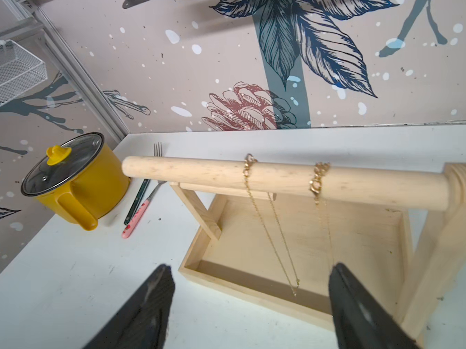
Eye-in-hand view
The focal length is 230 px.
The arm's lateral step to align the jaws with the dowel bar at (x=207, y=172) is 31 millimetres left.
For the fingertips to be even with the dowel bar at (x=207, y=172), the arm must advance 76 millimetres.
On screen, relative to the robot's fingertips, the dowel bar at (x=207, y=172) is higher.
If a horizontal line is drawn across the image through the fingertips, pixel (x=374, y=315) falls below it.
